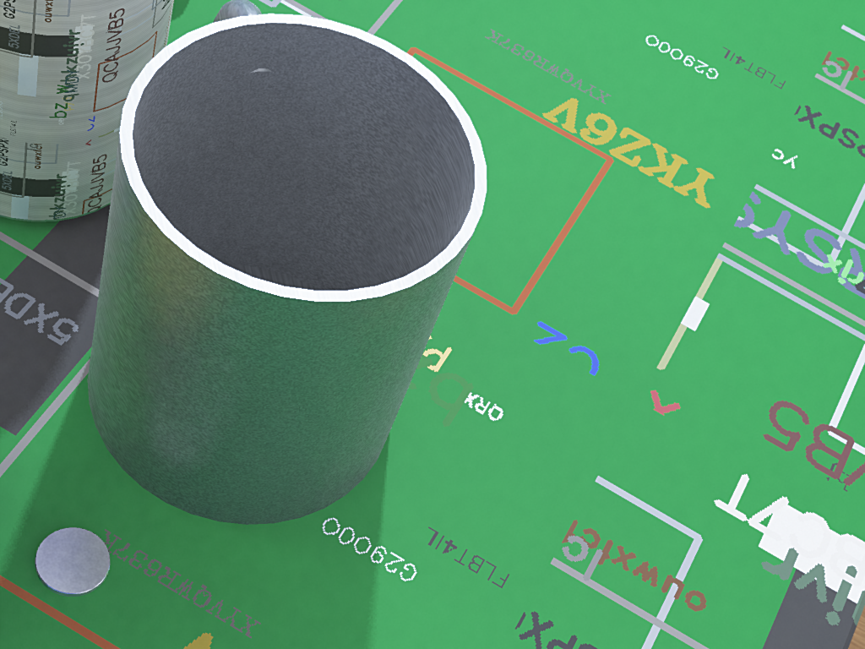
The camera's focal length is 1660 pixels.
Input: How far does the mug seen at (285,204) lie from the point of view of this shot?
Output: 19.5 inches
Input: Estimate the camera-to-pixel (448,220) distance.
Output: 17.4 inches
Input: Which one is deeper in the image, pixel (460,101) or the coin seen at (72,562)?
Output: pixel (460,101)
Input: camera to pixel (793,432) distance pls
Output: 21.2 inches
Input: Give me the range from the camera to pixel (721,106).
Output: 24.3 inches
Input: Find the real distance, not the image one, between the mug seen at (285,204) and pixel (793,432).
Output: 7.1 inches
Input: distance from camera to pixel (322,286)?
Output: 20.4 inches
